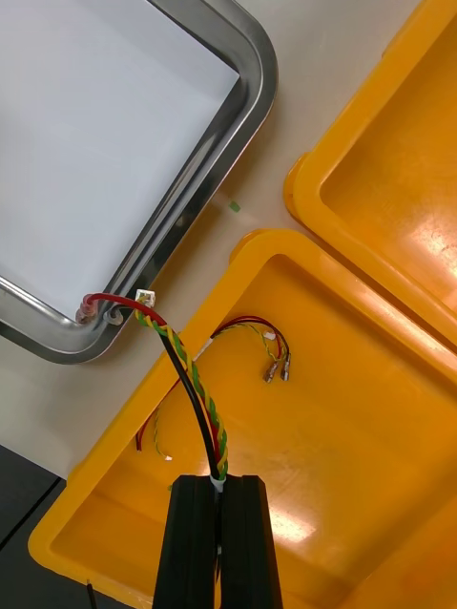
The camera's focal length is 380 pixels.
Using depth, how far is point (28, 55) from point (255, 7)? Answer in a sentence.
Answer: That's roughly 6 in.
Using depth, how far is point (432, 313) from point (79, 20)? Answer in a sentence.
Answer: That's roughly 11 in.
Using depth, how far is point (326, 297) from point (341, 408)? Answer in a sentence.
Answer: That's roughly 4 in.
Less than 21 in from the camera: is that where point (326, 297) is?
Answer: Yes
